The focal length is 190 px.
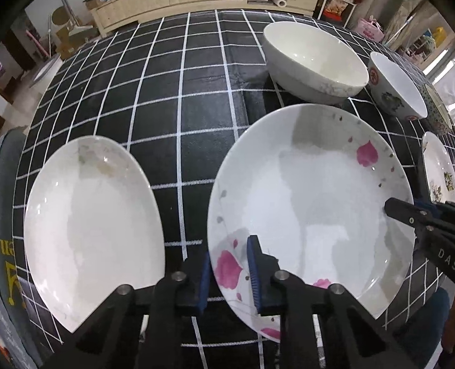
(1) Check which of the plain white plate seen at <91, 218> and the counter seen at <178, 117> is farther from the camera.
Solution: counter
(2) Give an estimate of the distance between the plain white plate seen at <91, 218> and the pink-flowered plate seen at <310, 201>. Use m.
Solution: 0.184
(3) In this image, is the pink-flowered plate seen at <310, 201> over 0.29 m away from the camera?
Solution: No.
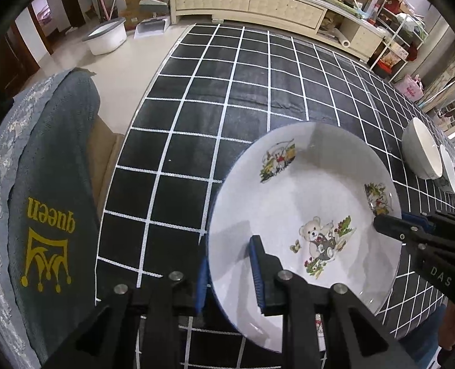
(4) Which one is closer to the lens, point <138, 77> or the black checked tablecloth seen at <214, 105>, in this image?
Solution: black checked tablecloth seen at <214, 105>
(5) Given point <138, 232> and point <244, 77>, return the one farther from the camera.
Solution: point <244, 77>
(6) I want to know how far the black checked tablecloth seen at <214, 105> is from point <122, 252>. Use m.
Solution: 0.181
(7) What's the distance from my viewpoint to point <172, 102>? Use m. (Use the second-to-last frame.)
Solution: 0.166
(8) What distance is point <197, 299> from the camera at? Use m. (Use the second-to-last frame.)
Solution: 0.063
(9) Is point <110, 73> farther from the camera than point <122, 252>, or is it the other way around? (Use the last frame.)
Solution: point <110, 73>
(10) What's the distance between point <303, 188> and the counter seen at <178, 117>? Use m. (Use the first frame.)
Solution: 0.128
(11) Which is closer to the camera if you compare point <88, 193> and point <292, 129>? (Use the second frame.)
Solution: point <292, 129>
